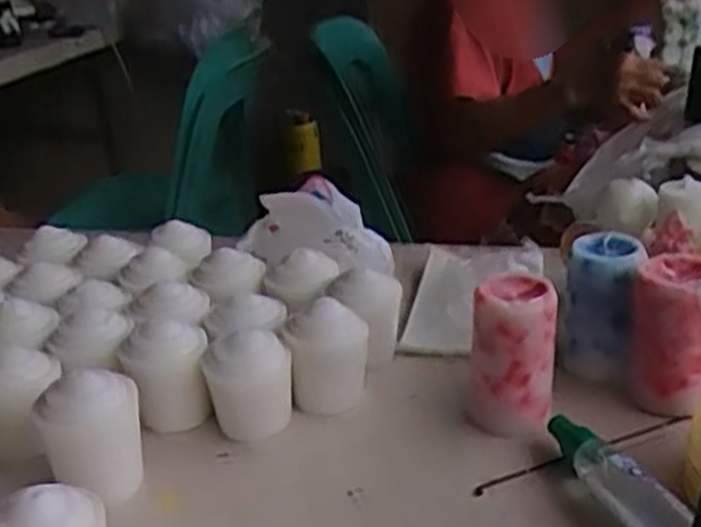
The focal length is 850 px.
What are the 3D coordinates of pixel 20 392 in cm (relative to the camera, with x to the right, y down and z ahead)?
(-20.6, 8.1, 53.4)

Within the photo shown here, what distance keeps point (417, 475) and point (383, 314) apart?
0.134 meters

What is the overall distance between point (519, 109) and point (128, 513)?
100.7 cm

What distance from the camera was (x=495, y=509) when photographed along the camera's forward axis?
47.7cm

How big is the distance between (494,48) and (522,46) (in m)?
0.088

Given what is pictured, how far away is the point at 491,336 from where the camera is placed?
518mm

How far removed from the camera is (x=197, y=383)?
0.546 m

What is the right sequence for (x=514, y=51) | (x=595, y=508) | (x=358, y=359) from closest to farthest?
(x=595, y=508) → (x=358, y=359) → (x=514, y=51)

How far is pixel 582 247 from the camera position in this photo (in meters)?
0.571

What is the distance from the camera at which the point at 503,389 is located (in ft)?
1.732

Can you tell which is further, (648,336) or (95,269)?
(95,269)

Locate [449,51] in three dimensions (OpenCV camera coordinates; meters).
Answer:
(0.148, -0.317, 1.274)

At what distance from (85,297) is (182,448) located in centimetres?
13.8

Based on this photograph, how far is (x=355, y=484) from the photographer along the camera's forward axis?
49.7 cm

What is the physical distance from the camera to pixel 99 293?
62.1cm

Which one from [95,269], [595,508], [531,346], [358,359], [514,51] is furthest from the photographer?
[514,51]

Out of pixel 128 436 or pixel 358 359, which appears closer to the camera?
pixel 128 436

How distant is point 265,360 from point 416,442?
0.110 meters

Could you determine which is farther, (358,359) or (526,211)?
(526,211)

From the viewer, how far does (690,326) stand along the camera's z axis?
1.693 ft

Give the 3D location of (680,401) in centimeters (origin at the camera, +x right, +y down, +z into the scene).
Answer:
(21.3, 8.9, 53.8)

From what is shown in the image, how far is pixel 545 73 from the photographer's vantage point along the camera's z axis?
1.316 metres

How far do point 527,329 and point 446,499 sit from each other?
0.112 metres
